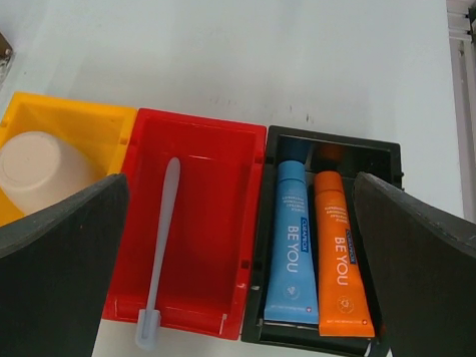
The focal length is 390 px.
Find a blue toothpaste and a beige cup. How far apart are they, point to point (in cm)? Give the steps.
Blue toothpaste: pixel (291, 303), depth ≈ 32.4 cm
Beige cup: pixel (39, 169), depth ≈ 30.6 cm
Offset in the image plane ≈ 22.9 cm
Depth offset = 32.4 − 30.6 = 1.8 cm
Straight-line distance = √(offset in the image plane² + depth offset²) = √(22.9² + 1.8²) = 23.0 cm
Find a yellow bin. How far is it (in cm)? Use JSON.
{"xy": [96, 129], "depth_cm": 38.9}
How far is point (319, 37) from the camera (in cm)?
50.3
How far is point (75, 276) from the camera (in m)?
0.102
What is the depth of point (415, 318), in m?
0.098
